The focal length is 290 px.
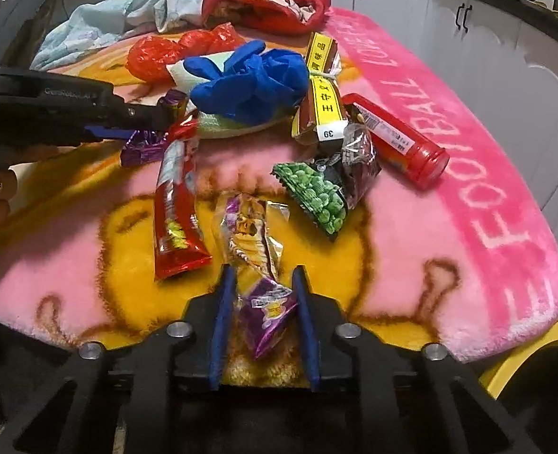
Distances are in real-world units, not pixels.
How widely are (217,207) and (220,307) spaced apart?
0.269ft

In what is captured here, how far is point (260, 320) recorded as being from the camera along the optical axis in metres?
0.108

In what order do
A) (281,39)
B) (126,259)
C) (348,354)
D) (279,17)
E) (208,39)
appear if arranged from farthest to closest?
(281,39), (279,17), (208,39), (126,259), (348,354)

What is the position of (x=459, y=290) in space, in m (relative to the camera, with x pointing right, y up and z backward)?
(0.097, -0.036, -0.132)

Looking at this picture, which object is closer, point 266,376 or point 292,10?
point 266,376

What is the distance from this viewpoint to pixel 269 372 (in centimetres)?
11.6

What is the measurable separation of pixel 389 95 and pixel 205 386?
0.294 m

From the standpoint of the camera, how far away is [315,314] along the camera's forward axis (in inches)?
3.67

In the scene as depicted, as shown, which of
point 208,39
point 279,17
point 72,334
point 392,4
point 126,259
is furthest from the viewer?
point 392,4

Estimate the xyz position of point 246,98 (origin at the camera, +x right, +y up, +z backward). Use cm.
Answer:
(-2.0, 8.0, -16.8)

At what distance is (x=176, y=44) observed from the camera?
0.250 m

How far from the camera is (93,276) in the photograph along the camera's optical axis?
13.3cm

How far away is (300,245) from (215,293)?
61 millimetres

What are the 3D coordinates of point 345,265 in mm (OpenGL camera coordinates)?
(34, -20, -143)

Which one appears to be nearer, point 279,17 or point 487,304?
point 487,304

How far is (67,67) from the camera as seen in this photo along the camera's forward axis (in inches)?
14.65

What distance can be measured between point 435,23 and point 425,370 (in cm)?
160.9

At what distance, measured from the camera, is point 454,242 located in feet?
0.495

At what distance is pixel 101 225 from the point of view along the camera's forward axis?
155mm

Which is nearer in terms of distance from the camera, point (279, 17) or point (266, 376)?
point (266, 376)

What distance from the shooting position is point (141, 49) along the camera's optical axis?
0.749ft

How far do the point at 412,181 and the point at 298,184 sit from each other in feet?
0.281

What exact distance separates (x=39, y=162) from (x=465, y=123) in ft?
1.370
